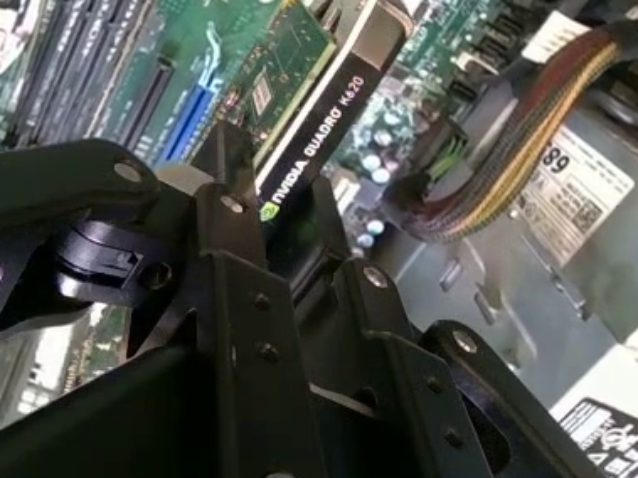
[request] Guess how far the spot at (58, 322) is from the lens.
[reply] Approx. 103 mm
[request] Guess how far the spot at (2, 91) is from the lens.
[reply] Approx. 284 mm
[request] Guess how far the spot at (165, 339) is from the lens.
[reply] Approx. 101 mm
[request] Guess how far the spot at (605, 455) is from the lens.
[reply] Approx. 238 mm
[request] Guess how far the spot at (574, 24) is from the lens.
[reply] Approx. 253 mm
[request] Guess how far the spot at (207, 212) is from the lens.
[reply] Approx. 112 mm
